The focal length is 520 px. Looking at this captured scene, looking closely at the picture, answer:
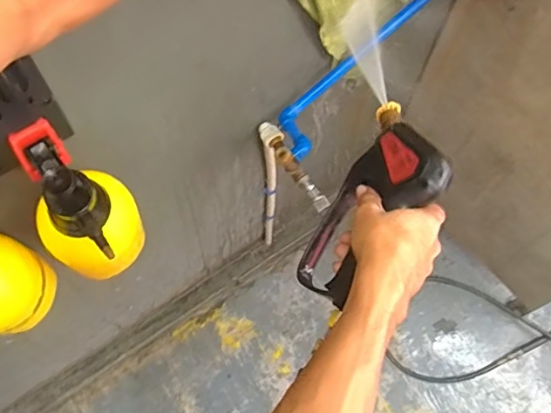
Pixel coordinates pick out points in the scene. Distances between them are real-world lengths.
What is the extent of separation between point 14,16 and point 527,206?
49.50 inches

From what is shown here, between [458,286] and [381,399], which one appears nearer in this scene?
[381,399]

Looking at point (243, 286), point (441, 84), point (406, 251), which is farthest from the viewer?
point (243, 286)

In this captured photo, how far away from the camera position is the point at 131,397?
1.42 m

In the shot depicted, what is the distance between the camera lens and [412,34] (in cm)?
111.4

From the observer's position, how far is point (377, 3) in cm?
91.2

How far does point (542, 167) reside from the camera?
118.6cm

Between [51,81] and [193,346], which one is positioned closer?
[51,81]

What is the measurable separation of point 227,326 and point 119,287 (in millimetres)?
425

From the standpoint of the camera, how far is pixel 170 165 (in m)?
0.94

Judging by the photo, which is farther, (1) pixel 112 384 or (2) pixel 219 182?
(1) pixel 112 384

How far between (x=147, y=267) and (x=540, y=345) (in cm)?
116.1

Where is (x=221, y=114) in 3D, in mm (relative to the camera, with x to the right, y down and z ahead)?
(-94, -158, 891)

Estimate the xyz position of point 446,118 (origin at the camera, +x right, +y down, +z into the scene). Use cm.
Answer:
(41.3, -21.3, 130.4)

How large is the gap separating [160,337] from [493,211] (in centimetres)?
96.9

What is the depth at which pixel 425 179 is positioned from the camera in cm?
48.5

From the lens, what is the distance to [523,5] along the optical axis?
988mm

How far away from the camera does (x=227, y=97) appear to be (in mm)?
852

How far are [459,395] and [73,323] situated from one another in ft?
3.50

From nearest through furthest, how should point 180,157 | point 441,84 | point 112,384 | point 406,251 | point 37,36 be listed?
point 37,36
point 406,251
point 180,157
point 441,84
point 112,384

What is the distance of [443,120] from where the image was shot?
4.293 ft

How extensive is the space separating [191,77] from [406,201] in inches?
15.27

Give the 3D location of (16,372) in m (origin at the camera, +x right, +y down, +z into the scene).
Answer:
(-0.620, 0.397, 1.194)
